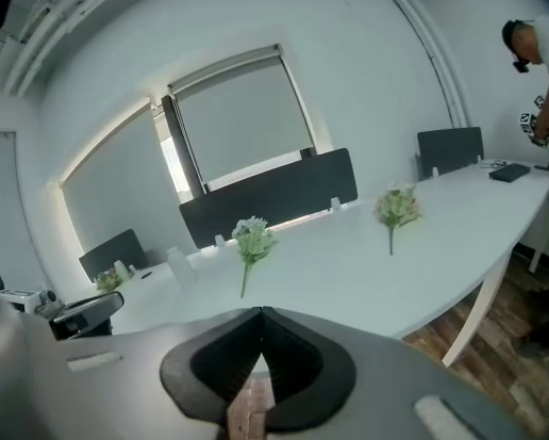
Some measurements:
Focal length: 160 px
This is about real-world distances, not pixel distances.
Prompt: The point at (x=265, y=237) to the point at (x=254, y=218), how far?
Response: 2.9 in

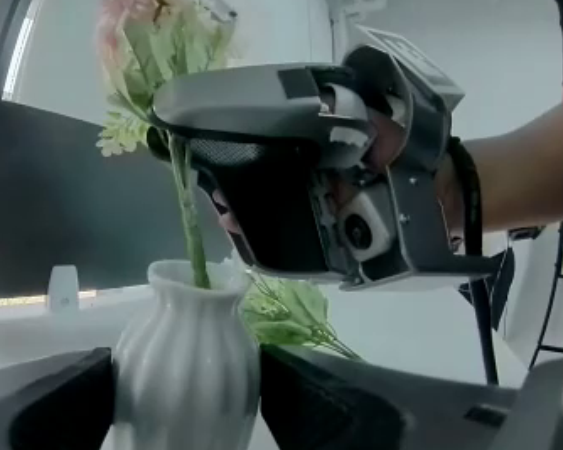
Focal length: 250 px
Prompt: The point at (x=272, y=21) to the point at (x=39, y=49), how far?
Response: 34.5 in

